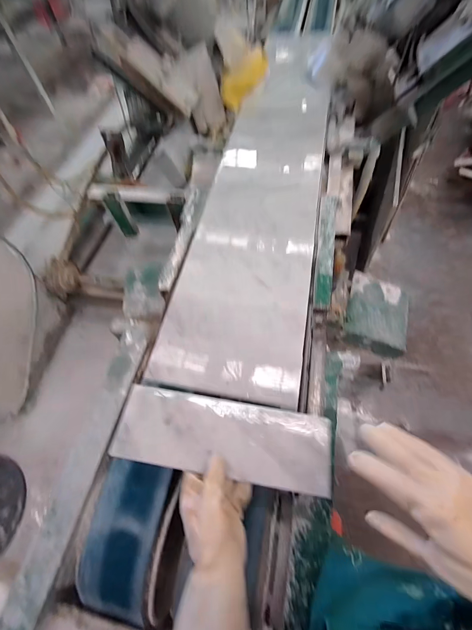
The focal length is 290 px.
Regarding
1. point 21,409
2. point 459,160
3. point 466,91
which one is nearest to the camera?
point 21,409

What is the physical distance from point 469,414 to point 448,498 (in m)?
1.135

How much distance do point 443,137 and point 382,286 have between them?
1510mm

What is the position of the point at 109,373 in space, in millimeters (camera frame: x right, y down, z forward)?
(-274, 127, 631)

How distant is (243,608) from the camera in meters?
0.306

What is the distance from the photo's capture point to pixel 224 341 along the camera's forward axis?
601mm

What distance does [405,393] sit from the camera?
121.9cm

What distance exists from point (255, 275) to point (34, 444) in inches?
45.07

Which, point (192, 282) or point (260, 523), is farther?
point (192, 282)

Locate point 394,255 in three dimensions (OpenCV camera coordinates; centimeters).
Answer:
(81.7, -30.9, 150.6)

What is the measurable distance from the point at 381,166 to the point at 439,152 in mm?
970

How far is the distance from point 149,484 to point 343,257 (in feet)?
2.575

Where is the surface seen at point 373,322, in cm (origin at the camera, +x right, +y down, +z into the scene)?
(47.3, 2.5, 100.3)

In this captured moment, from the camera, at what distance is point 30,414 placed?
48.10 inches

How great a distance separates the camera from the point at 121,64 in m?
0.913

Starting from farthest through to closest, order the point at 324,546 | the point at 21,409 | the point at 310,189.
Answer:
the point at 21,409
the point at 310,189
the point at 324,546

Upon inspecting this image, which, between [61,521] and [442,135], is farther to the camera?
[442,135]

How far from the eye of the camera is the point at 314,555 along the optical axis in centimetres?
44.3

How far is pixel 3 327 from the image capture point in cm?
111.9

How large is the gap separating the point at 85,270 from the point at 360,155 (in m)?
1.264

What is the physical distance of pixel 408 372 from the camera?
49.02 inches

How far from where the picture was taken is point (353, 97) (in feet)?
3.267

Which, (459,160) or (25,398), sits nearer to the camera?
(25,398)
